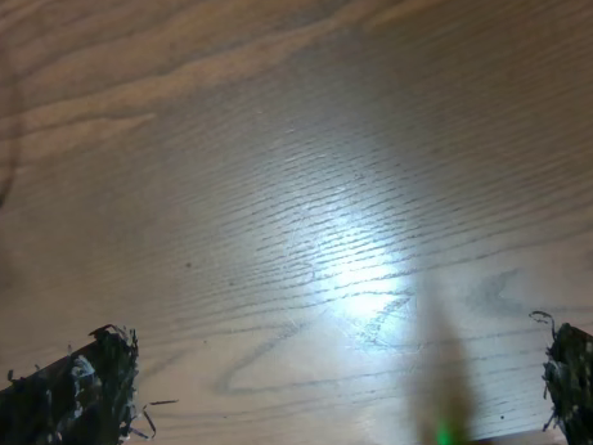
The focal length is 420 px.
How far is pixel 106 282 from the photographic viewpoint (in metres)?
0.337

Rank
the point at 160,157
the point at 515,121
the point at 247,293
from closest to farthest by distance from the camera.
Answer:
the point at 515,121 → the point at 160,157 → the point at 247,293

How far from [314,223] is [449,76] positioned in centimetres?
12.5

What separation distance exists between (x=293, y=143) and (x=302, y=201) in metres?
0.040

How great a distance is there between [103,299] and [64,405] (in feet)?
0.956

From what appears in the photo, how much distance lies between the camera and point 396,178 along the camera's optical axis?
10.31 inches

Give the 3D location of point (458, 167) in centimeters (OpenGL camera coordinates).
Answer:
(10.1, 3.4, -25.2)

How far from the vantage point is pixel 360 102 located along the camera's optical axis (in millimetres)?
245

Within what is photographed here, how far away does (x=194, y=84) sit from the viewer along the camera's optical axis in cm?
25.7

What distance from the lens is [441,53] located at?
0.742 feet

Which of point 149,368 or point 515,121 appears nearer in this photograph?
point 515,121

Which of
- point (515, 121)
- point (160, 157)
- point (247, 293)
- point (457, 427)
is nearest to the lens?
point (515, 121)

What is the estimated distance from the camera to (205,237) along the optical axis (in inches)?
11.96

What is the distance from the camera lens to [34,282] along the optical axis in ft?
1.142

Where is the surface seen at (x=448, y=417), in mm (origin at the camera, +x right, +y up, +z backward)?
(129, -165, -344)

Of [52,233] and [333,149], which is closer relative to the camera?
[333,149]

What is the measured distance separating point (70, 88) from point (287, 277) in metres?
0.187

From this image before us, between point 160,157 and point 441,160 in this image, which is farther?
point 160,157

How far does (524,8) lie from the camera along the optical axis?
0.688ft

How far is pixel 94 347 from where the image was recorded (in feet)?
0.286

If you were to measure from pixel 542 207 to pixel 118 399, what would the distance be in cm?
25.7

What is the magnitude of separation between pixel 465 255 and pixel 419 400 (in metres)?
0.141

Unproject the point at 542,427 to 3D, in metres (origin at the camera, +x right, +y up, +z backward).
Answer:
(0.206, -0.172, -0.333)
